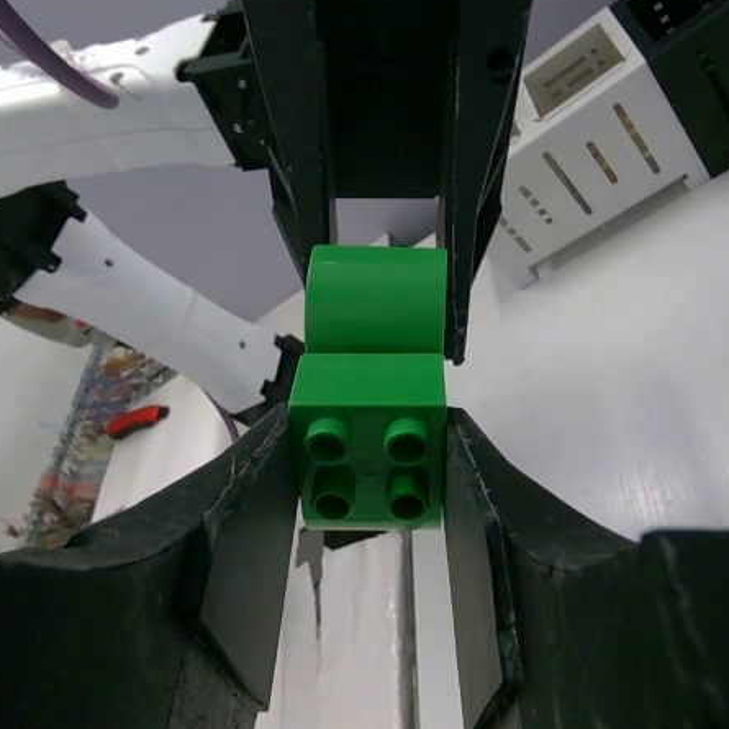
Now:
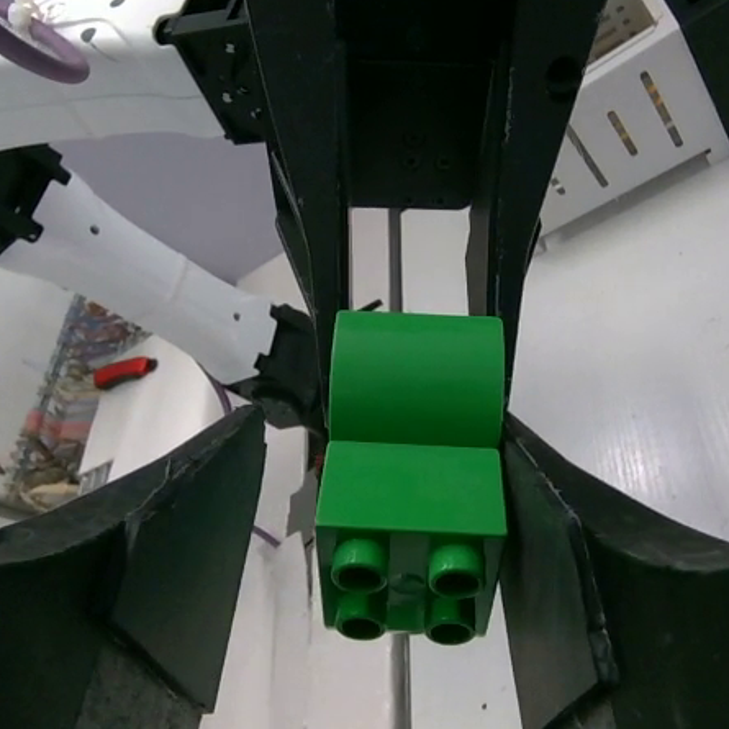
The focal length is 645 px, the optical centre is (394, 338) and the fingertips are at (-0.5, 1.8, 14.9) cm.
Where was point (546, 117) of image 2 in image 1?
[488, 96]
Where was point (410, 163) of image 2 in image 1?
[386, 156]
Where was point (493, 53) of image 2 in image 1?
[446, 51]
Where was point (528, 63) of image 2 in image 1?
[471, 54]
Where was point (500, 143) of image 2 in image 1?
[452, 119]
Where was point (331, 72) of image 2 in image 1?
[313, 66]
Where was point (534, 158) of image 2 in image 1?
[480, 130]
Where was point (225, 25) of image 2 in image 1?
[237, 63]
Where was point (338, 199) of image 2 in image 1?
[320, 166]
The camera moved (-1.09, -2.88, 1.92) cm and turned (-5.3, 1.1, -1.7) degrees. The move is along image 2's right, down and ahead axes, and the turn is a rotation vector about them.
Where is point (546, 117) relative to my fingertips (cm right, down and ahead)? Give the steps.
In image 1: (488, 96)
Lens distortion: small
With the camera's turn undone = (488, 96) rotated by (5.3, -1.1, 1.7) degrees = (487, 29)
Parallax in y = 29 - 117 = -88 px
Pixels from centre = 29 - 338 = -309 px
Depth = (focal length × move down - pixels from centre × move ahead) / parallax = (645 × (-2.88) - (-309) × 1.92) / (-88) = (-1857.6 - (-593.28)) / (-88) = -1264.32 / (-88) = 14.4 cm
Right of the camera = (x - centre x) × depth / focal length = (546 - 394) × 14.4 / 645 = 3.4 cm
Down from the camera = (y - centre y) × depth / focal length = (117 - 338) × 14.4 / 645 = -4.9 cm
Offset = (right, down, depth) - fingertips = (3.4, -4.9, 14.4) - (-0.5, 1.8, 14.9) = (3.9, -6.7, -0.5) cm
Between the fingers? no
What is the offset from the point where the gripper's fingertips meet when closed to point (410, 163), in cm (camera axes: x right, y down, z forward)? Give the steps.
In image 1: (386, 156)
Lens distortion: small
With the camera's turn undone = (386, 156) rotated by (5.3, -1.1, 1.7) degrees = (380, 89)
Parallax in y = 89 - 163 = -74 px
Pixels from centre = 89 - 338 = -249 px
Depth = (focal length × move down - pixels from centre × move ahead) / parallax = (645 × (-2.88) - (-249) × 1.92) / (-74) = (-1857.6 - (-478.08)) / (-74) = -1379.52 / (-74) = 18.6 cm
Right of the camera = (x - centre x) × depth / focal length = (410 - 394) × 18.6 / 645 = 0.5 cm
Down from the camera = (y - centre y) × depth / focal length = (163 - 338) × 18.6 / 645 = -5.0 cm
Offset = (right, down, depth) - fingertips = (0.5, -5.0, 18.6) - (-0.5, 1.8, 14.9) = (1.0, -6.8, 3.7) cm
Between the fingers? no
